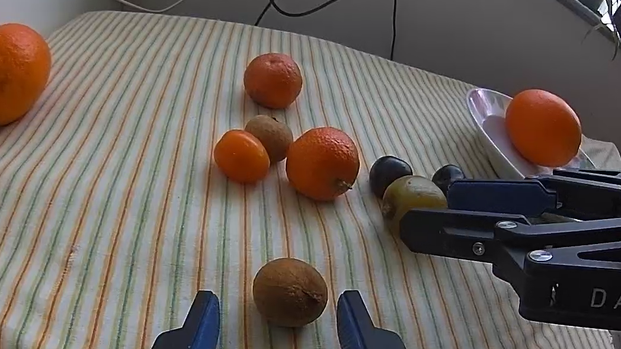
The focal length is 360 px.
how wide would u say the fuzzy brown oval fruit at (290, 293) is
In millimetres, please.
26 millimeters
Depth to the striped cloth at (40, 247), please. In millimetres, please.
129 millimeters
